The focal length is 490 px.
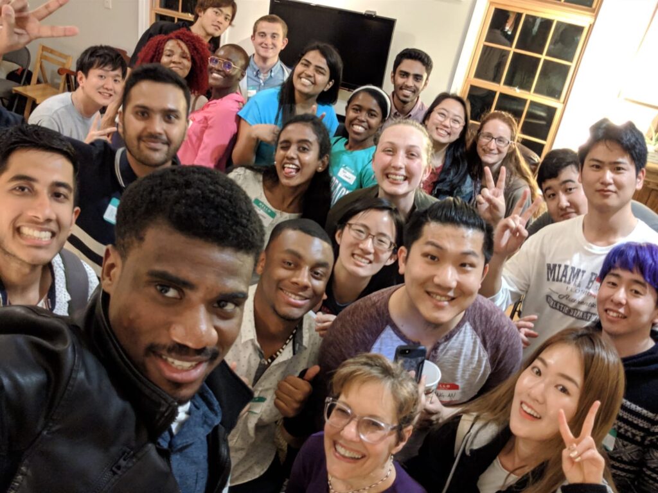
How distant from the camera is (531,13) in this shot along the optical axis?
5219mm

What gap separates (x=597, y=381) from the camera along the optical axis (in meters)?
1.26

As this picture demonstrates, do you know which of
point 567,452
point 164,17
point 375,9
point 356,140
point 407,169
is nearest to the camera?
point 567,452

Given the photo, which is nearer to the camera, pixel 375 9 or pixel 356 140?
pixel 356 140

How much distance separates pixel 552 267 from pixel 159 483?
1.84m

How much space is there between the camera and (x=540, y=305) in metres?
2.14

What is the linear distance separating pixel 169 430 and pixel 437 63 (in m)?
5.46

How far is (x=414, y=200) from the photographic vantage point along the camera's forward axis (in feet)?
7.55

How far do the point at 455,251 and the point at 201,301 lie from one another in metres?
0.92

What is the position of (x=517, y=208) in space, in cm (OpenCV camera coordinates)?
(81, -16, 208)

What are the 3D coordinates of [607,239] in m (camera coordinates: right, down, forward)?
(1.15, -0.03, 2.01)

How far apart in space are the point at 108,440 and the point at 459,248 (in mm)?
1082

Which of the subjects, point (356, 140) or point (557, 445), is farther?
point (356, 140)

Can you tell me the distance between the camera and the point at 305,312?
1584mm

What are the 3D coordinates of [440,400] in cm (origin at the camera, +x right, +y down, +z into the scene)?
(37, 51, 160)

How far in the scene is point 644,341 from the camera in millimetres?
1607

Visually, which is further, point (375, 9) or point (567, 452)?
point (375, 9)

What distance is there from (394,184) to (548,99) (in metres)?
4.14

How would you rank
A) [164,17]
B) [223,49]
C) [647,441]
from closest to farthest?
[647,441], [223,49], [164,17]

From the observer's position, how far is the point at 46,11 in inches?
71.4

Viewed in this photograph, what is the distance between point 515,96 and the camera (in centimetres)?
558

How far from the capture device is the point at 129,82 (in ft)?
6.36

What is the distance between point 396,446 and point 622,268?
101cm
